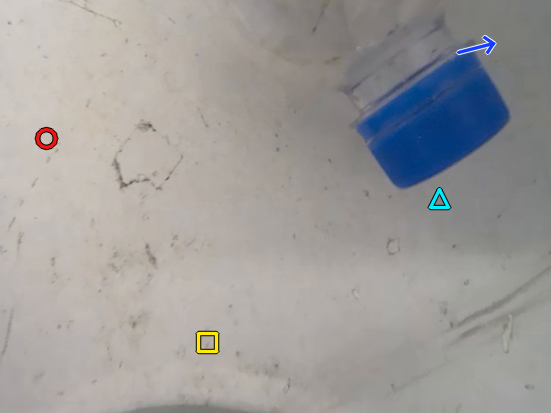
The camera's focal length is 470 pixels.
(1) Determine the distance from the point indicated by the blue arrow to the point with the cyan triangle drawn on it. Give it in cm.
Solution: 4.3
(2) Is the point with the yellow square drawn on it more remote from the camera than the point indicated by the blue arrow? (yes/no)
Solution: yes
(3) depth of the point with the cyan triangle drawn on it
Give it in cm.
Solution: 13.6
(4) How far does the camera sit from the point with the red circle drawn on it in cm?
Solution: 16.9
